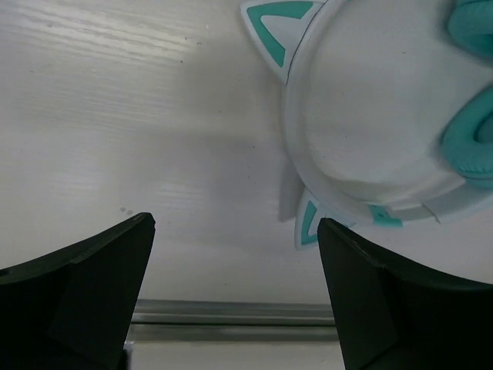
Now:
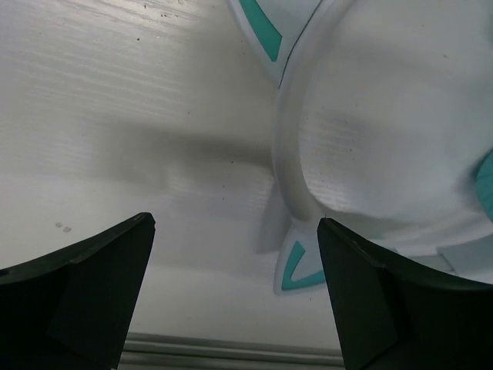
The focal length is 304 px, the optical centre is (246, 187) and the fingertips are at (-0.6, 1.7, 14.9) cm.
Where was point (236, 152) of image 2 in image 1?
[257, 138]
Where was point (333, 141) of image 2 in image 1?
[329, 125]
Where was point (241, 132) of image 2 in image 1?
[259, 123]
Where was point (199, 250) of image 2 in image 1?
[231, 221]
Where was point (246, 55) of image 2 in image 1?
[260, 64]
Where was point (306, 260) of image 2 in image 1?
[318, 216]
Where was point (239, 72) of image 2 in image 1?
[256, 76]
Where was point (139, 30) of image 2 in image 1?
[181, 55]
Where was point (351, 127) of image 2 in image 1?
[341, 114]
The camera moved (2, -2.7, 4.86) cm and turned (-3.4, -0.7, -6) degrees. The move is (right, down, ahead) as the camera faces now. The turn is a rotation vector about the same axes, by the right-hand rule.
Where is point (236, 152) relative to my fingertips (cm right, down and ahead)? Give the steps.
Match in image 1: (257, 138)
Lens distortion: small
With the camera's turn undone = (257, 138) rotated by (3.4, 0.7, 6) degrees = (267, 121)
Disparity in x = 267 - 236 = 31 px
Pixels from centre = 267 - 246 = 21 px
Depth = (focal length * move right - pixels from centre * move ahead) / disparity = (304 * 2 - 21 * 4.86) / 31 = (608 - 102.06) / 31 = 505.94 / 31 = 16.3 cm
Right of the camera = (x - centre x) * depth / focal length = (236 - 246) * 16.3 / 304 = -0.5 cm
Down from the camera = (y - centre y) * depth / focal length = (152 - 187) * 16.3 / 304 = -1.9 cm
Offset = (right, down, depth) - fingertips = (-0.5, -1.9, 16.3) - (-0.6, 1.7, 14.9) = (0.1, -3.6, 1.4) cm
Between the fingers? no
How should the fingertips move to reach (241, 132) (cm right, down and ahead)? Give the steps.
Match in image 1: (259, 123)
Lens distortion: small
With the camera's turn undone = (259, 123) rotated by (3.4, 0.7, 6) degrees = (271, 106)
Disparity in x = 271 - 241 = 30 px
Pixels from centre = 271 - 246 = 25 px
Depth = (focal length * move right - pixels from centre * move ahead) / disparity = (304 * 2 - 25 * 4.86) / 30 = (608 - 121.5) / 30 = 486.5 / 30 = 16.2 cm
Right of the camera = (x - centre x) * depth / focal length = (241 - 246) * 16.2 / 304 = -0.3 cm
Down from the camera = (y - centre y) * depth / focal length = (132 - 187) * 16.2 / 304 = -2.9 cm
Offset = (right, down, depth) - fingertips = (-0.3, -2.9, 16.2) - (-0.6, 1.7, 14.9) = (0.3, -4.6, 1.3) cm
Between the fingers? no
